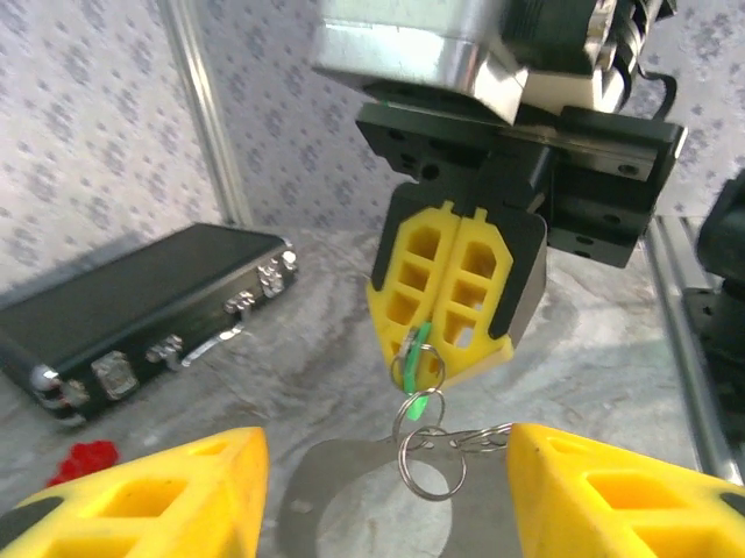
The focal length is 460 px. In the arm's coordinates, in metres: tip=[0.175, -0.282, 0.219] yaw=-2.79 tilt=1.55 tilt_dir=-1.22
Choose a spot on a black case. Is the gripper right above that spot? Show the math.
Black case: at (84, 342)
Where the gripper would land: below the image
Gap right in the image ≈ -0.289 m
Gap up in the image ≈ 0.269 m
Image right, in the arm's axes = (cos(yaw), sin(yaw)) = (cos(-2.79), sin(-2.79)) = (-0.939, -0.344)
Image up, in the arm's axes = (-sin(yaw), cos(yaw)) = (0.344, -0.939)
Move = gap right * image right + gap up * image up = -0.289 * (-0.939, -0.344) + 0.269 * (0.344, -0.939) = (0.364, -0.153) m
Target = tip + move = (0.175, -0.282) + (0.364, -0.153) = (0.539, -0.435) m
Length of the move = sqrt(0.364^2 + (-0.153)^2) = 0.395 m
Lined up (within 0.02 m)? 0.395 >= 0.02, so no
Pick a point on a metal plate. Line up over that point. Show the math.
Metal plate: at (484, 526)
Where the gripper would land: below the image
Gap right in the image ≈ 0.039 m
Gap up in the image ≈ 0.119 m
Image right, in the arm's axes = (cos(yaw), sin(yaw)) = (cos(-2.79), sin(-2.79)) = (-0.939, -0.344)
Image up, in the arm's axes = (-sin(yaw), cos(yaw)) = (0.344, -0.939)
Move = gap right * image right + gap up * image up = 0.039 * (-0.939, -0.344) + 0.119 * (0.344, -0.939) = (0.004, -0.125) m
Target = tip + move = (0.175, -0.282) + (0.004, -0.125) = (0.179, -0.407) m
Length of the move = sqrt(0.004^2 + (-0.125)^2) = 0.125 m
Lined up before the move (within 0.02 m)? 0.125 >= 0.02, so no
